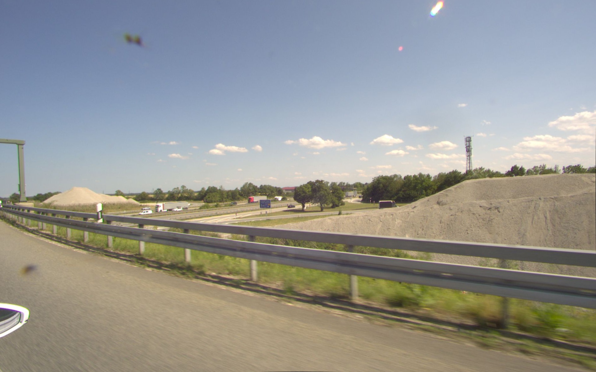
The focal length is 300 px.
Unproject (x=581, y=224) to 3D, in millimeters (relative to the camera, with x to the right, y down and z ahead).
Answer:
(23960, 2689, 25798)

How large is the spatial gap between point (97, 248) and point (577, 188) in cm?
4603

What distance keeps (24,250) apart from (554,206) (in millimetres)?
37463

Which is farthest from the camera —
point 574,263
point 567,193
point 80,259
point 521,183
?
point 521,183

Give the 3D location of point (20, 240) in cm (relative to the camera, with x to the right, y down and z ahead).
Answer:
(-974, 164, 1070)

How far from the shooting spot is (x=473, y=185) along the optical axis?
4197 centimetres

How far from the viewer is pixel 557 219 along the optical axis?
89.6 feet

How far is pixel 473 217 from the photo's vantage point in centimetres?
3208

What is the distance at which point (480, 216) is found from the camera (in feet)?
104

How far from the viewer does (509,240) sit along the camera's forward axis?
91.6ft

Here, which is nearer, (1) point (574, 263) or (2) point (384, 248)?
(1) point (574, 263)

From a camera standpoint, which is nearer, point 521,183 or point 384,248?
point 384,248

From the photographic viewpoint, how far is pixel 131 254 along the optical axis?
8.20 metres

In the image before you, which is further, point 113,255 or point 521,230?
point 521,230

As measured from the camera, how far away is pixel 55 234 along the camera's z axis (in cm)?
1236

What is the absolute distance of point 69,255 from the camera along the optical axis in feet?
26.1

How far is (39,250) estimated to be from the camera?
875 centimetres

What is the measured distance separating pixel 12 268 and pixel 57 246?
3.16 metres

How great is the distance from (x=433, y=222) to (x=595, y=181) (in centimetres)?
1993

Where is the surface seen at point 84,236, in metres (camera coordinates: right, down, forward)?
(-7.37, 1.48, 10.50)

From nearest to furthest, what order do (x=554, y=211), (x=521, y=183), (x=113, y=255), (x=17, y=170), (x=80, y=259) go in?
(x=80, y=259) < (x=113, y=255) < (x=554, y=211) < (x=17, y=170) < (x=521, y=183)

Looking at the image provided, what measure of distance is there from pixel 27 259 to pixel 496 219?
3491cm

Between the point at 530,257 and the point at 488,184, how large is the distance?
17.3 metres
